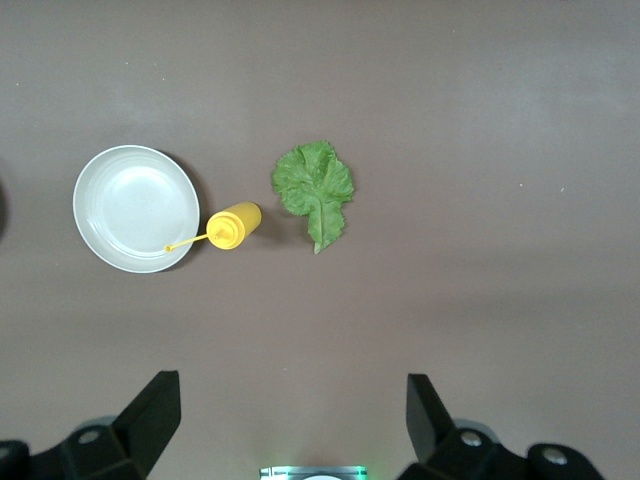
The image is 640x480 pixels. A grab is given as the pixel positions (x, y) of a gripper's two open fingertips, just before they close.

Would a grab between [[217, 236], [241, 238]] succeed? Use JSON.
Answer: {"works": false, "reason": "too_narrow"}

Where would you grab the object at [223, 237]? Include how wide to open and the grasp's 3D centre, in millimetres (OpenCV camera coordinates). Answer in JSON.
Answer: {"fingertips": [[215, 205], [244, 249]], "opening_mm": 67, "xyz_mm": [-118, -18, 496]}

